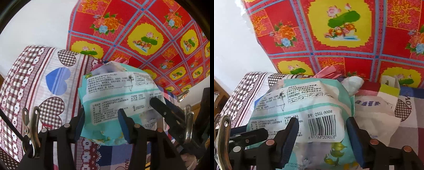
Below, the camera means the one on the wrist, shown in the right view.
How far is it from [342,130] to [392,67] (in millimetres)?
205

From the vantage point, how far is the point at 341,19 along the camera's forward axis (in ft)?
0.603

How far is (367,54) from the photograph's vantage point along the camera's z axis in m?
0.228

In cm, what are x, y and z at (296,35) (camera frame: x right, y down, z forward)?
(-5.0, -11.0, 23.8)

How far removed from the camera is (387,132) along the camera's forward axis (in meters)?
0.118

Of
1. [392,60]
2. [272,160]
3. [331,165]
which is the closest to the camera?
[272,160]

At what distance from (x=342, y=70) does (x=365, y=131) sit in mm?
214

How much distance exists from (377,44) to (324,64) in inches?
5.47

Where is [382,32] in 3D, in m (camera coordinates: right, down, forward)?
(0.114, -0.098, 0.175)

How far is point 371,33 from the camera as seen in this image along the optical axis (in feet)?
0.612

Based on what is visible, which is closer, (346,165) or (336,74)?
(346,165)

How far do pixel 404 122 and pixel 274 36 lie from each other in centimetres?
35.3

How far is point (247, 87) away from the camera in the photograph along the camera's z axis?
37.5 centimetres

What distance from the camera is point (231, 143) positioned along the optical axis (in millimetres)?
85

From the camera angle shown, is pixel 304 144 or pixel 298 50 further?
pixel 298 50

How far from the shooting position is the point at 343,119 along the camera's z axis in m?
0.116

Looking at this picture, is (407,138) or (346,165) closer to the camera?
(346,165)

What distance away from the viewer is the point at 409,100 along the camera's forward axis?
218 millimetres

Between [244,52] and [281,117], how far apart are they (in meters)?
0.331

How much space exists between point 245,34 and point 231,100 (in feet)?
0.814

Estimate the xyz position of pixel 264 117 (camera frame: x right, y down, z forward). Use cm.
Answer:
(-9.0, 5.3, 17.2)

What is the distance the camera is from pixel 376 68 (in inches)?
9.74

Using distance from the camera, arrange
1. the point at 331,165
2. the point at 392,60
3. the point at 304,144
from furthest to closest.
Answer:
the point at 392,60, the point at 304,144, the point at 331,165
